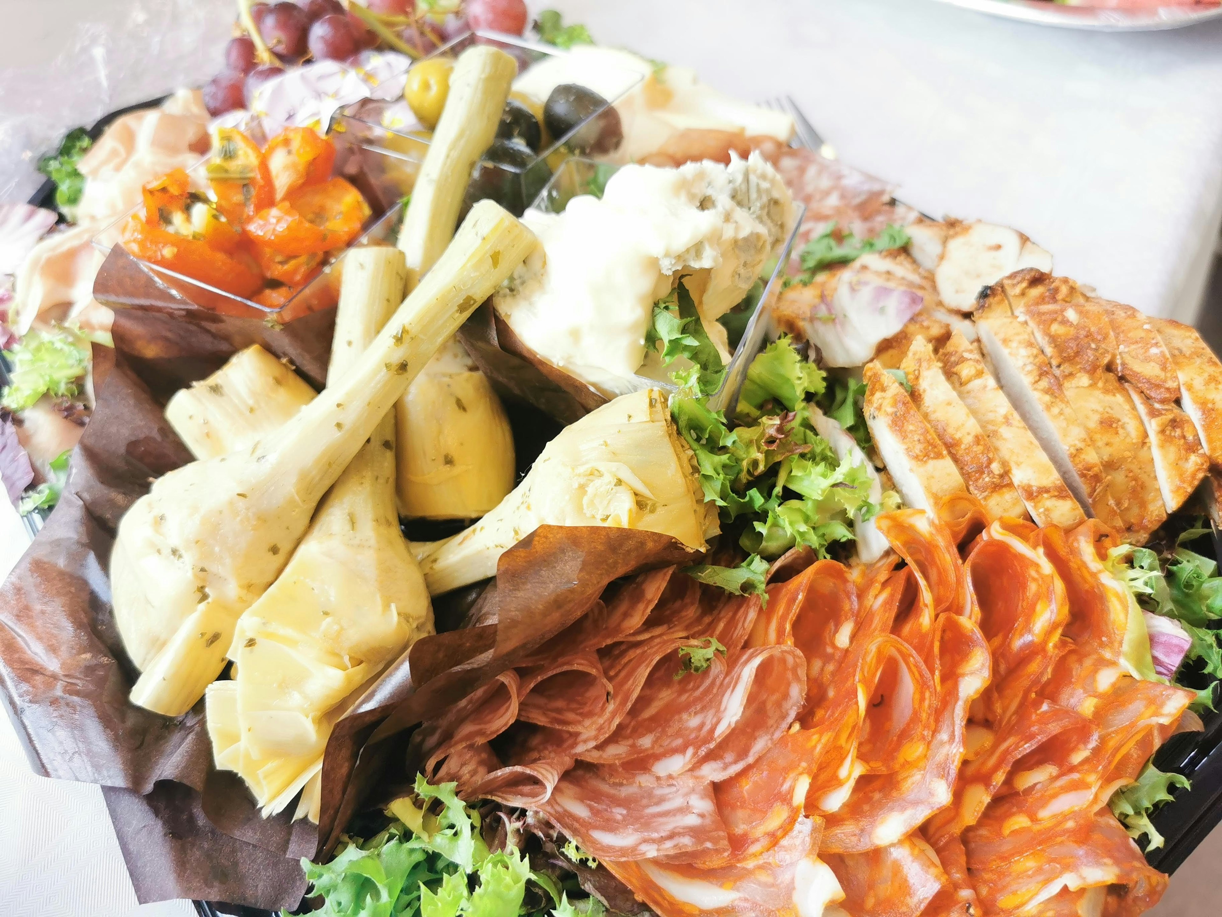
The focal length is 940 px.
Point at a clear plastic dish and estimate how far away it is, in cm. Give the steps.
Location: (489, 174)
Opposite edges: (354, 145), (618, 110)
Size in pixels = sqrt((618 - 354)^2 + (145 - 110)^2) = 266 px
Physical size: about 7.9 cm
Depth = focal length * physical size / size in pixels = 940 * 7.9 / 266 = 27.9 cm
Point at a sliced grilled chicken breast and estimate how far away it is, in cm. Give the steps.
Location: (1092, 390)
Opposite edges: (1035, 270), (1155, 527)
Size in pixels = sqrt((1155 - 1035)^2 + (527 - 270)^2) = 284 px
Physical size: about 6.7 cm
Depth = focal length * physical size / size in pixels = 940 * 6.7 / 284 = 22.2 cm
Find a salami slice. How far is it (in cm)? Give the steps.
Location: (936, 768)
Opposite edges: (846, 893), (983, 636)
Size in pixels = sqrt((983 - 846)^2 + (893 - 636)^2) = 291 px
Physical size: about 5.6 cm
Depth = focal length * physical size / size in pixels = 940 * 5.6 / 291 = 18.1 cm
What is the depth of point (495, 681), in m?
0.190
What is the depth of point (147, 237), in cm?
23.6
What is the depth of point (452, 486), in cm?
21.7
